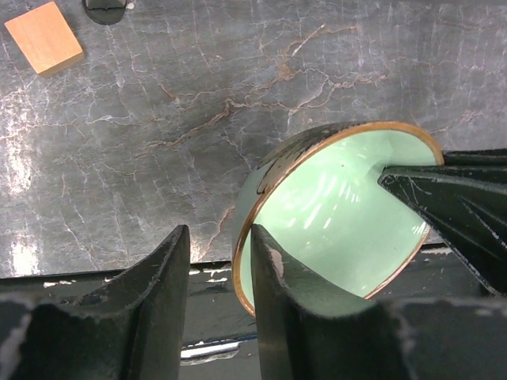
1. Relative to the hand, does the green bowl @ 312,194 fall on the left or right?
right
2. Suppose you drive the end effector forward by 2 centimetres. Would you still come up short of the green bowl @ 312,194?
yes
